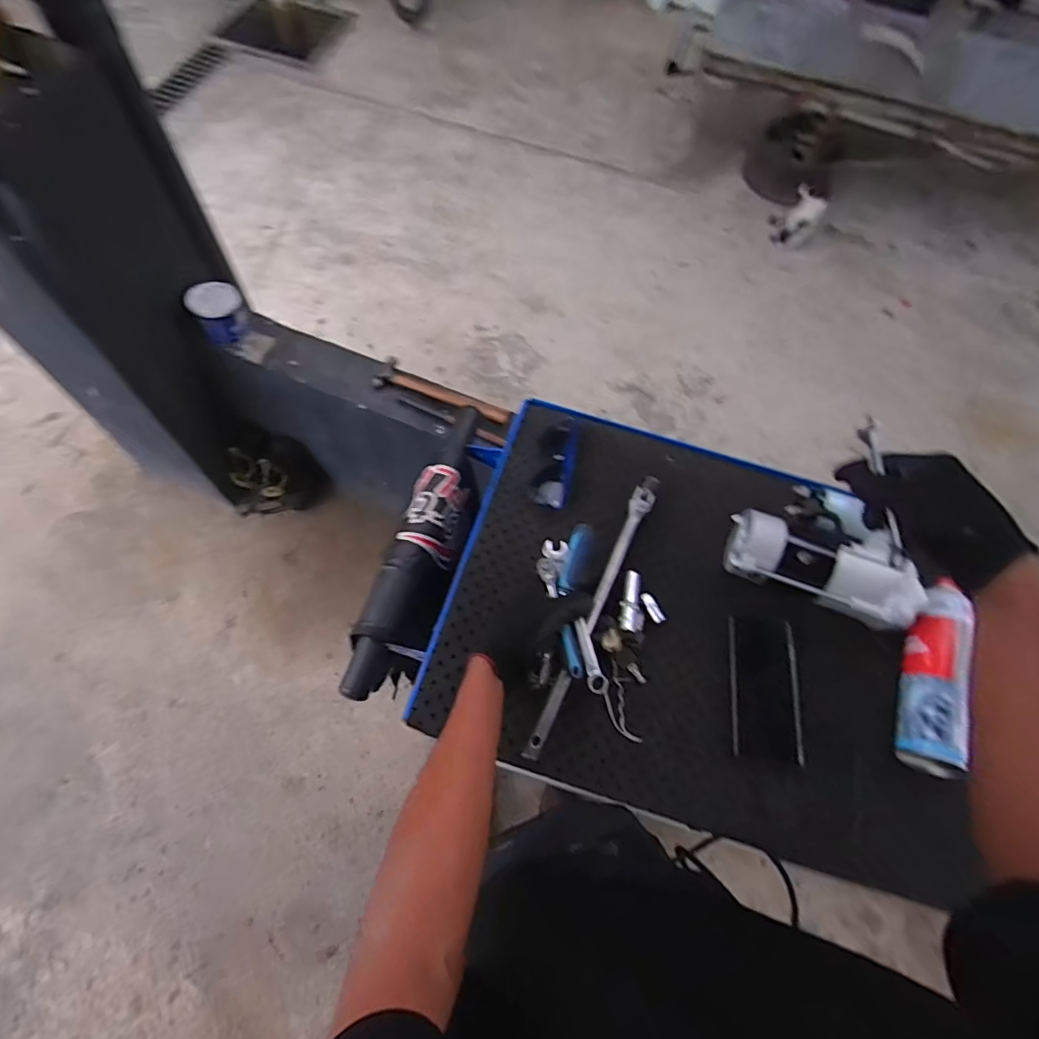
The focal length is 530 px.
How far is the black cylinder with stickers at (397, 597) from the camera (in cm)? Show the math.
Edge pixels: (449, 465), (363, 701)
Actual size across the view ~ 33.1 cm
Size in pixels = sqrt((449 - 363)**2 + (701 - 465)**2) = 251 px
Depth = focal length * actual size / size in pixels = 530 * 33.1 / 251 = 69.9 cm
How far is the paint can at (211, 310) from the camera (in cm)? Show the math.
Edge pixels: (193, 285), (239, 342)
Actual size across the view ~ 16.8 cm
Size in pixels = sqrt((239 - 193)**2 + (342 - 285)**2) = 73 px
Depth = focal length * actual size / size in pixels = 530 * 16.8 / 73 = 122.0 cm
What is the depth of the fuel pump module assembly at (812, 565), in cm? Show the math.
Edge pixels: (731, 530), (926, 604)
Actual size across the view ~ 25.0 cm
Size in pixels = sqrt((926 - 731)**2 + (604 - 530)**2) = 209 px
Depth = focal length * actual size / size in pixels = 530 * 25.0 / 209 = 63.4 cm
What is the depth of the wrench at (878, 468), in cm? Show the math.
Edge pixels: (866, 416), (895, 547)
Actual size across the view ~ 13.2 cm
Size in pixels = sqrt((895 - 866)**2 + (547 - 416)**2) = 134 px
Depth = focal length * actual size / size in pixels = 530 * 13.2 / 134 = 52.2 cm
